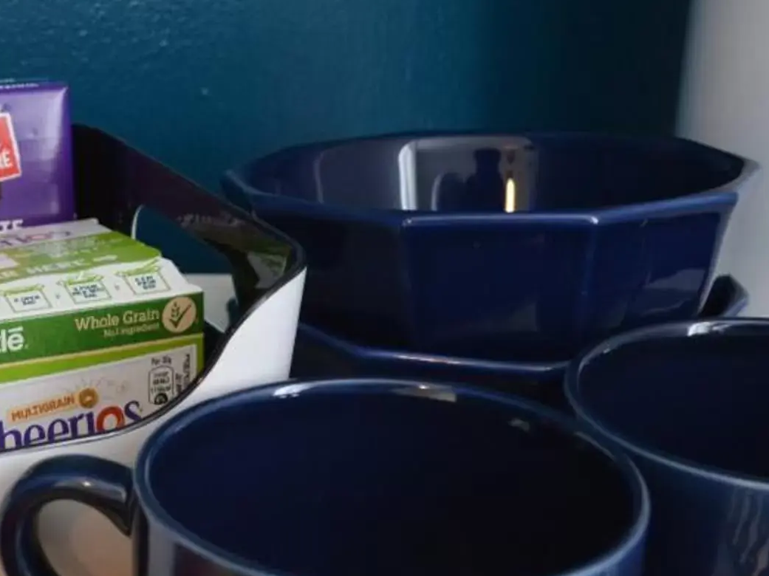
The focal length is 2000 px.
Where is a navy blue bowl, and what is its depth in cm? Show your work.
Location: (499, 237)
Endpoints: (224, 193), (721, 237)
Span in pixels = sqrt((721 - 224)**2 + (237 - 193)**2) = 499 px
Physical span ~ 13.8 cm
Depth = focal length * physical span / span in pixels = 2000 * 13.8 / 499 = 55.3 cm
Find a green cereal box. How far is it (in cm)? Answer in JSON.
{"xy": [21, 341], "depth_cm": 49.9}
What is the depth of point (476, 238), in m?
0.532
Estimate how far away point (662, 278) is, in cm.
55.7
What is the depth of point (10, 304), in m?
0.500
